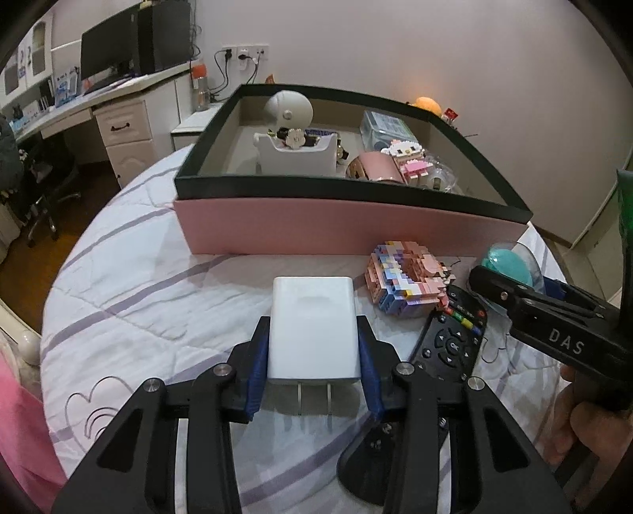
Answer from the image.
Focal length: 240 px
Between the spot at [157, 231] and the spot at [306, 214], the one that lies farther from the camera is the spot at [157, 231].
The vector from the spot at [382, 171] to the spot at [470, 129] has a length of 150.7 centimetres.
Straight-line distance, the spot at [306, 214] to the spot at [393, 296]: 6.7 centimetres.
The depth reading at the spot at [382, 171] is 15.6 centimetres.
